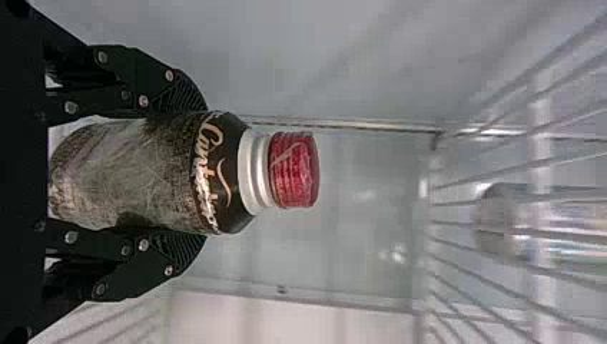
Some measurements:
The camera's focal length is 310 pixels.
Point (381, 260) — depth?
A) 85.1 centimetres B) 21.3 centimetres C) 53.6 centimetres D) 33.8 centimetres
D
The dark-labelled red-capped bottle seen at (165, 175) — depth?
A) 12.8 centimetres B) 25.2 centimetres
A
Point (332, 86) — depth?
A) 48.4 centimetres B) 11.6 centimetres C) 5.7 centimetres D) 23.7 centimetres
D
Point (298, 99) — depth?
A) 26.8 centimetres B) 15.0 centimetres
A
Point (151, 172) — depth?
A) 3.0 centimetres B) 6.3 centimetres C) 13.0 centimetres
C
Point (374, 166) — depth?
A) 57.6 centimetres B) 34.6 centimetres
B
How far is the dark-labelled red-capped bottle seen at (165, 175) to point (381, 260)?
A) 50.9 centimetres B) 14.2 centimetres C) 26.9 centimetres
C
